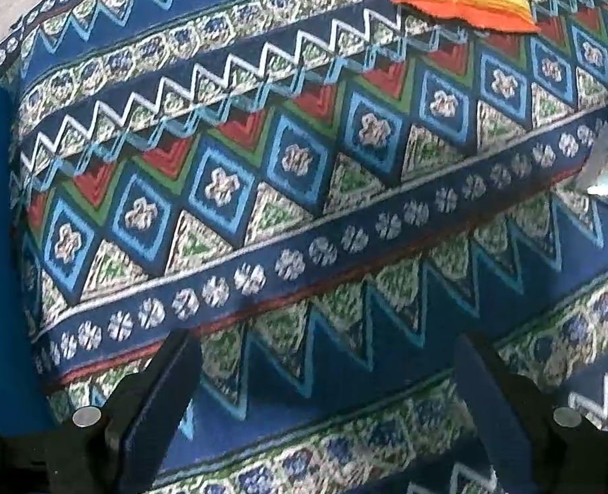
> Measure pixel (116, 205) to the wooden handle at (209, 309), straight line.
No wooden handle in view.
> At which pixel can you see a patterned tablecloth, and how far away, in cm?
(261, 175), 17.1 centimetres
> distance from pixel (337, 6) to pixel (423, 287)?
14.7 centimetres.
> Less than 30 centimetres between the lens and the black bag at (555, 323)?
No black bag in this image.
